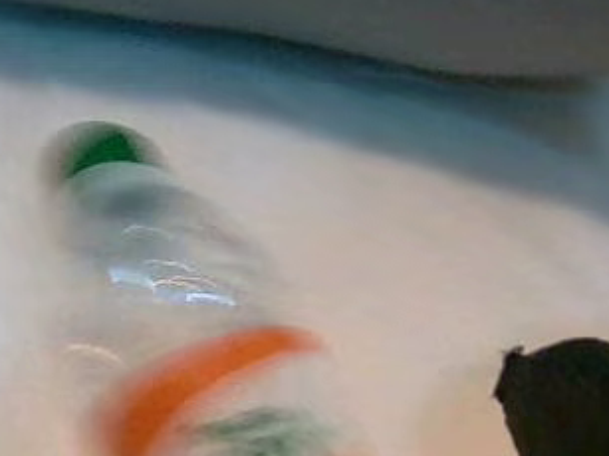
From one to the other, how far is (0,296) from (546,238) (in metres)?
0.176

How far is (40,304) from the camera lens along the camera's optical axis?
21.3cm

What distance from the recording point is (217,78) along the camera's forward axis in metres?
0.280

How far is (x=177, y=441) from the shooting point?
0.599 ft

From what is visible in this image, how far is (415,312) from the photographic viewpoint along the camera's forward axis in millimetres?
238

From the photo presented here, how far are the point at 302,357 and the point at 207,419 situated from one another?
3.3cm

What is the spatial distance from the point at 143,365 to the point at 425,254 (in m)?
0.099

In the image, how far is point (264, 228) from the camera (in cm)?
24.1

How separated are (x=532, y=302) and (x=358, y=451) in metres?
0.093

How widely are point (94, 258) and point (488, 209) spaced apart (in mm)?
133

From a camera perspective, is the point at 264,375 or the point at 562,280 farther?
the point at 562,280

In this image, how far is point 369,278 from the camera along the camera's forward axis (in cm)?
24.1

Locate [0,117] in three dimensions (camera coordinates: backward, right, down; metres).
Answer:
(-0.252, -0.098, -0.036)

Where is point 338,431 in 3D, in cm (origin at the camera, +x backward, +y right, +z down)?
(-19.2, 0.8, 4.9)

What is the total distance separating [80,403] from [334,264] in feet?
0.280

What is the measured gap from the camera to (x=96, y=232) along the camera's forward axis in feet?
0.750

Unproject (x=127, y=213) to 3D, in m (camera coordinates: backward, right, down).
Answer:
(-0.233, -0.052, -0.004)

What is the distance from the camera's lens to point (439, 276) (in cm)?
25.2

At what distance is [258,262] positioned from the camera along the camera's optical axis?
23.1 centimetres
